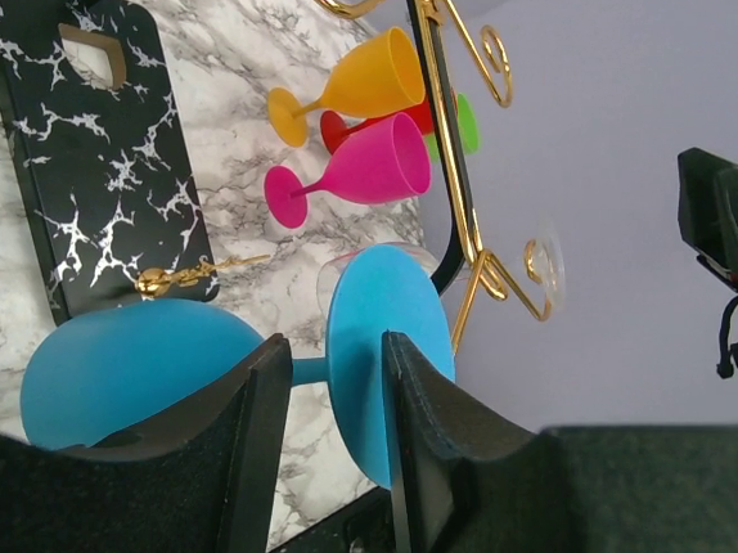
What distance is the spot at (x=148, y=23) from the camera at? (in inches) 17.0 inches, roughly.
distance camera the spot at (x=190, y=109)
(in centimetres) About 48.3 centimetres from the camera.
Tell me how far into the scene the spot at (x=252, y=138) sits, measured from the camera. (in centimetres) Maybe 55.3 centimetres.
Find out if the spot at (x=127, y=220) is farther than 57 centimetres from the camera nope
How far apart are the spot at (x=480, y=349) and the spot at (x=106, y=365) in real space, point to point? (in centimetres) 77.3 centimetres or so.
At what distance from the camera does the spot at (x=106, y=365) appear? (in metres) 0.194 metres.
